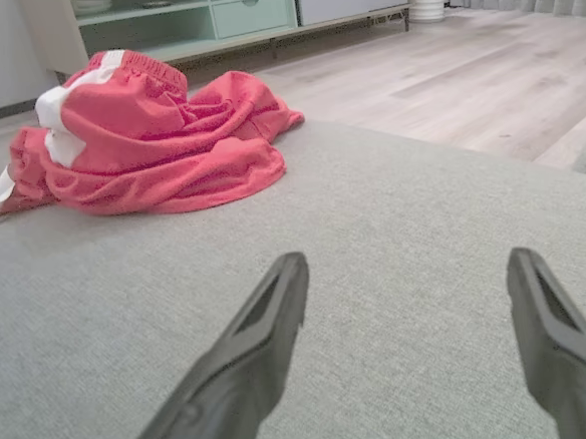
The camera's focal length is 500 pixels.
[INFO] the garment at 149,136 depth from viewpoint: 16.5 in.
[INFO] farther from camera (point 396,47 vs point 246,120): Point 396,47.
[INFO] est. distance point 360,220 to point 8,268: 9.5 in.
